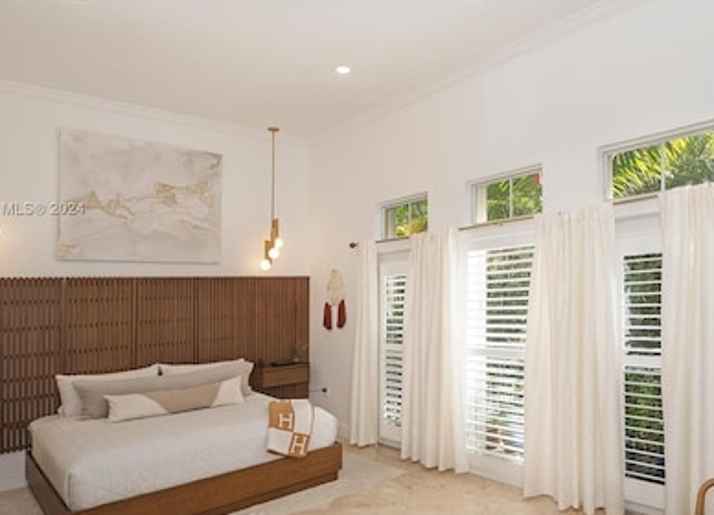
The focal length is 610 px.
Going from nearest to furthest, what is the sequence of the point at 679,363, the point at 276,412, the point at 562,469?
the point at 679,363 → the point at 562,469 → the point at 276,412

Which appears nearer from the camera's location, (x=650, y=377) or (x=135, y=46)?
(x=650, y=377)

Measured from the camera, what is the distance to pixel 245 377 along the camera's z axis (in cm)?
613

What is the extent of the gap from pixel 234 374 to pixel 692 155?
4.45 m

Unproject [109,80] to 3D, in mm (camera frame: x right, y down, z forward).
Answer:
(-2123, -1564, 5517)

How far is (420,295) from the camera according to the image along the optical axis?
5464 mm

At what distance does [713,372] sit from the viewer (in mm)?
3218

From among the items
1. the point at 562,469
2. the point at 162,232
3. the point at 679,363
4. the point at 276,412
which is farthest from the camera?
the point at 162,232

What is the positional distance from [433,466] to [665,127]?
3317mm

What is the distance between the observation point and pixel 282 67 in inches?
200

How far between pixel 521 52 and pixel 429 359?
269 centimetres

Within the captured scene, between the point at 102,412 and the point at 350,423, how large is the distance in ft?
7.56

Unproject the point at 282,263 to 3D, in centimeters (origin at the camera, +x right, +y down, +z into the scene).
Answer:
(-83, 6, 723)

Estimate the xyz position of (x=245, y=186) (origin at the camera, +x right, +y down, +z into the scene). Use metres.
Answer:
(-1.21, -0.81, 6.98)

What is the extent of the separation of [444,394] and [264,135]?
3696 mm

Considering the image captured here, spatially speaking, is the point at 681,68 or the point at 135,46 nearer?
the point at 681,68

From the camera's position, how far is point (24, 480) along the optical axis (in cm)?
564

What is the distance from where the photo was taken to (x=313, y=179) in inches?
289

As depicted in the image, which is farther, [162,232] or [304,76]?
[162,232]

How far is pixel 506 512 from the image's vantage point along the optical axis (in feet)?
13.7

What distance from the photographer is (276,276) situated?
708 centimetres

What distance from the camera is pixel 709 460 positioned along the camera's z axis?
10.6ft

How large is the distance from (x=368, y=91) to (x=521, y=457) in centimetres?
346
